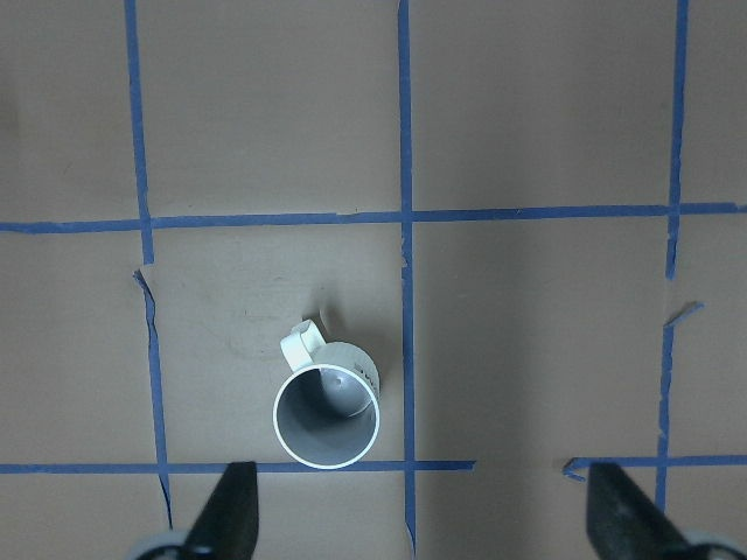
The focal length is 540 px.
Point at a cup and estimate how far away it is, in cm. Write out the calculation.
Pixel: (325, 411)
Edge pixels: (320, 468), (334, 342)
Size in the image = √((334 − 320)² + (468 − 342)²) = 127 px
Real size ≈ 10.9 cm
Depth = focal length × real size ÷ size in the image = 540 × 10.9 ÷ 127 = 46.3 cm
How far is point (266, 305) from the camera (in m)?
0.50
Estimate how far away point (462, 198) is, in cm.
48.2
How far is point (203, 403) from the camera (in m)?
0.51
